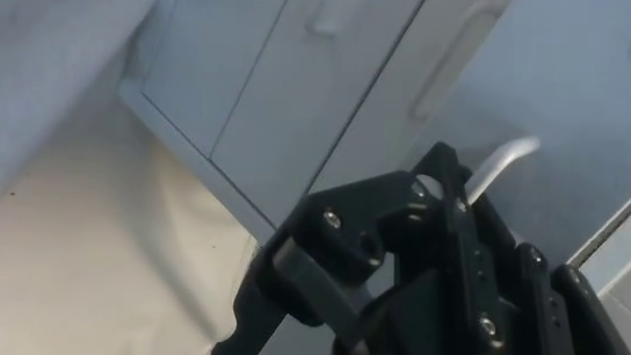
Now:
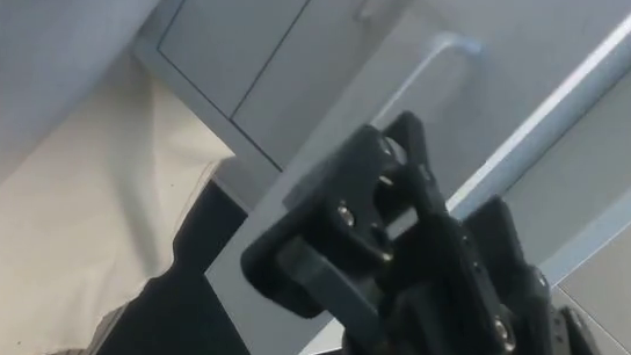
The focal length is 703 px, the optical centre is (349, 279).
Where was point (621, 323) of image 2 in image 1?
out of view
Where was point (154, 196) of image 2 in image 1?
[184, 256]
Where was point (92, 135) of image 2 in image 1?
[91, 191]
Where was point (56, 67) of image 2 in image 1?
[10, 117]
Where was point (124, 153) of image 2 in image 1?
[137, 211]
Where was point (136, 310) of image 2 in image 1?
out of view
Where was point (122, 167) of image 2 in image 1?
[138, 226]
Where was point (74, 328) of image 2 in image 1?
out of view
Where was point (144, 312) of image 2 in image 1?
out of view
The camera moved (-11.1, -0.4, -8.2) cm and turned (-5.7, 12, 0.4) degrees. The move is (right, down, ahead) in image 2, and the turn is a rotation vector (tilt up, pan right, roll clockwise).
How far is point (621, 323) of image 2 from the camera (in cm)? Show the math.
In image 1: out of view, so can't triangulate
Depth by eye ≈ 138.3 cm
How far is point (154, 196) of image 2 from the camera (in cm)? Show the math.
In image 1: (184, 256)
Lens distortion: small
Corrected for the turn = (184, 256) rotated by (5.7, -12, -0.4) degrees = (15, 183)
Parallax in x = 15 - 154 = -139 px
Pixels from centre = 15 - 349 = -334 px
Depth = (focal length * move right - pixels from centre * move ahead) / parallax = (703 * (-11.1) - (-334) * (-8.2)) / (-139) = (-7803.3 - 2738.8) / (-139) = -10542.1 / (-139) = 75.8 cm
